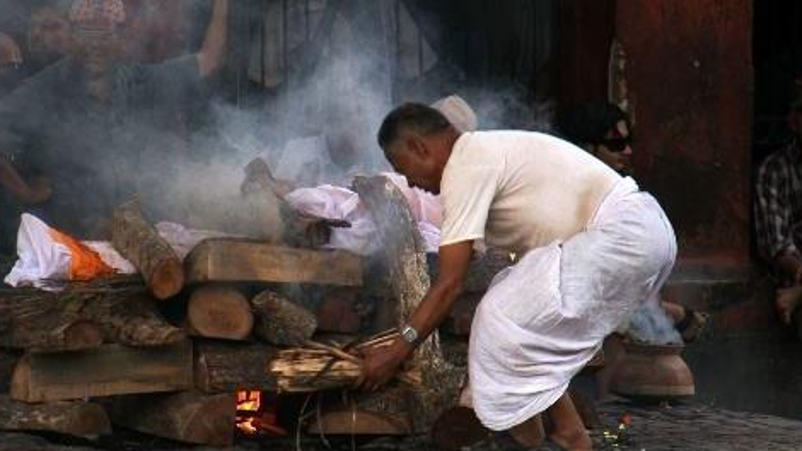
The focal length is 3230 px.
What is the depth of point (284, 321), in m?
12.857
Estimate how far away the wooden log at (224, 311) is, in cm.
1280.8
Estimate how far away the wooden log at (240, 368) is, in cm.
1287.1
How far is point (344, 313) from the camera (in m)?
13.412
